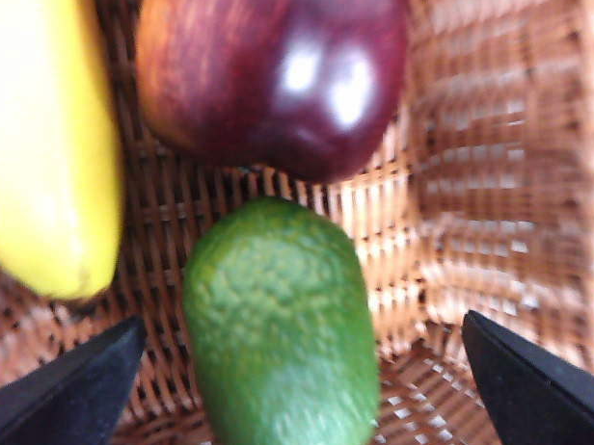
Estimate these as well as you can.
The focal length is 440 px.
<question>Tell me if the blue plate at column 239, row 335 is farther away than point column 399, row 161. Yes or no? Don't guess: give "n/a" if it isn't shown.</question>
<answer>n/a</answer>
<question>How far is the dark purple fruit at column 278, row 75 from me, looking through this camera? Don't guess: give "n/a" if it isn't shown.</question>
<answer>88 mm</answer>
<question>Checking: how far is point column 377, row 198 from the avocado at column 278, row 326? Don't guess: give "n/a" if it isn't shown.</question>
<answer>72 mm</answer>
